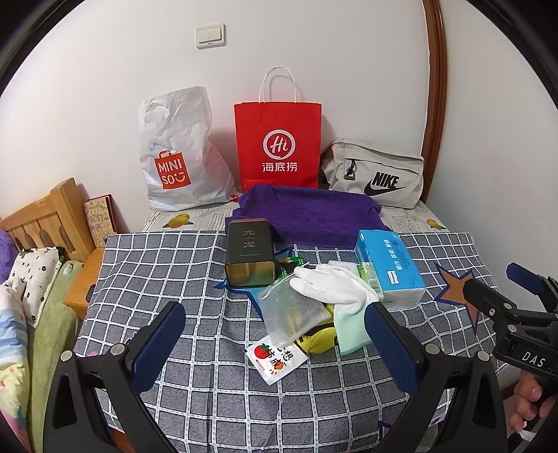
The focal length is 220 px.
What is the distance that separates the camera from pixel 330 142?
65.0cm

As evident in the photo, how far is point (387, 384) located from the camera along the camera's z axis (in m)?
0.212

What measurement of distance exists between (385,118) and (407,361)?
0.800m

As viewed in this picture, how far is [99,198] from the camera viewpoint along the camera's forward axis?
2.069 feet

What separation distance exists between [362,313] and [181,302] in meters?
0.285

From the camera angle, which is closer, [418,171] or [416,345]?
[416,345]

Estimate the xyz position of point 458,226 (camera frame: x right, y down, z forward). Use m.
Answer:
(0.666, -0.058, 0.568)

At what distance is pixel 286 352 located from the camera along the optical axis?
0.258 meters

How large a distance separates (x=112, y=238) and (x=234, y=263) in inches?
14.09

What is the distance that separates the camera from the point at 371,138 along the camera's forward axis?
644mm

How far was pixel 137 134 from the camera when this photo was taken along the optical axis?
0.554 meters

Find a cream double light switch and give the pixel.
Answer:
(210, 36)

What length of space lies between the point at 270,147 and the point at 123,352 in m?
0.562

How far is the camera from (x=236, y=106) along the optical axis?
0.464 metres

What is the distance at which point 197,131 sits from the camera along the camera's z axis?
0.431m

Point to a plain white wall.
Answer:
(314,42)

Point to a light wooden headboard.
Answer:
(45, 216)

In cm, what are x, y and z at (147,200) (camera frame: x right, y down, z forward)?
(-48.9, -16.0, 70.4)

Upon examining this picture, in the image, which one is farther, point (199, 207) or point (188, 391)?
point (199, 207)

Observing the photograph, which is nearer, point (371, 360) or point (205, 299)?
point (371, 360)
